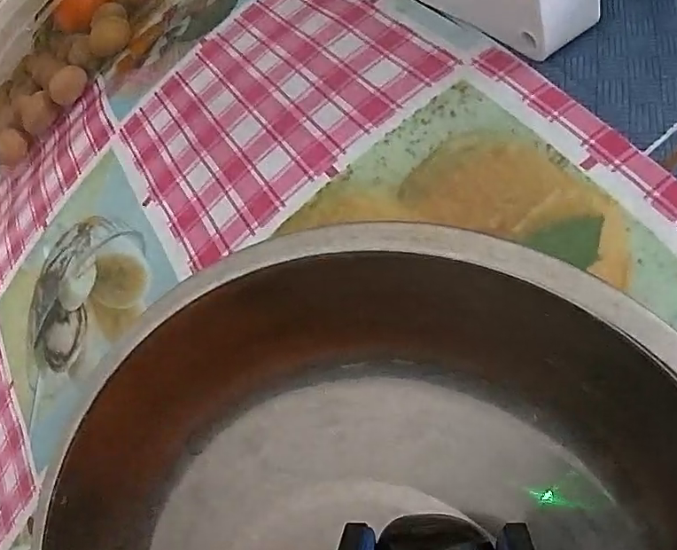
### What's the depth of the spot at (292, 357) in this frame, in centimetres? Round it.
16 cm.

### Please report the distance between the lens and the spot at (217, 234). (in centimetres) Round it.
The spot at (217, 234) sits about 20 cm away.

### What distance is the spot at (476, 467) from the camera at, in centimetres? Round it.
13 cm from the camera.

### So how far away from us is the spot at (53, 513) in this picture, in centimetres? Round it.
I'd say 15 cm.

